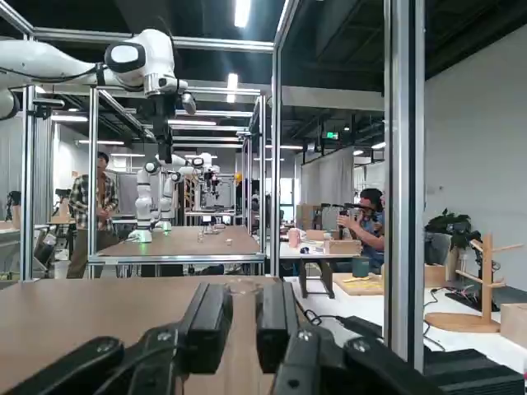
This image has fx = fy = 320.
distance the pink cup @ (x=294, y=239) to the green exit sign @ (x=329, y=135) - 439cm
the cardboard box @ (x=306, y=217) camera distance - 642cm
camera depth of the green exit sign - 667cm
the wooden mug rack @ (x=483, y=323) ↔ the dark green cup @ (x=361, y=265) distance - 62cm
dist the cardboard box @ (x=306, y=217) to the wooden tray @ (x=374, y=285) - 498cm
